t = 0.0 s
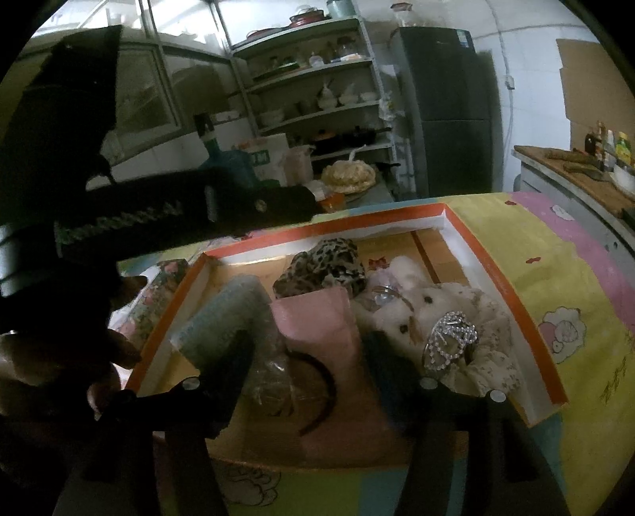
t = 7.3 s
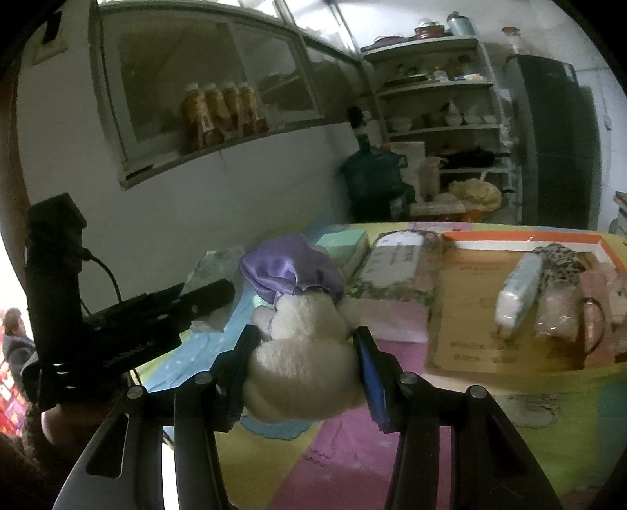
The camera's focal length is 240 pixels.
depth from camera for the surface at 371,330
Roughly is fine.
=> 9 inches
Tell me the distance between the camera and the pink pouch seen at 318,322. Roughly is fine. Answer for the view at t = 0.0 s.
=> 5 inches
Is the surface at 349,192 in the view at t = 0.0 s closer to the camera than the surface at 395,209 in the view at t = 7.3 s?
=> Nope
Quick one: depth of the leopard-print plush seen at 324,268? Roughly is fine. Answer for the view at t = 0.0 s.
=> 7 inches
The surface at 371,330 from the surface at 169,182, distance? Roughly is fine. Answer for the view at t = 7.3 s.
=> 18 inches
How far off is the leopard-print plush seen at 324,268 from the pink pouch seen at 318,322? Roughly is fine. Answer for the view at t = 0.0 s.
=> 3 inches
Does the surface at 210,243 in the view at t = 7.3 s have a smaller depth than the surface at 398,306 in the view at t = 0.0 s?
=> Nope
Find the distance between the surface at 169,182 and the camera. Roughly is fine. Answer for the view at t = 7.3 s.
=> 16 inches
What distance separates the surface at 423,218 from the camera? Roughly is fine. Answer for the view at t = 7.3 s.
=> 36 inches
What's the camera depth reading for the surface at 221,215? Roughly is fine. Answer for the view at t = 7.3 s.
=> 21 inches
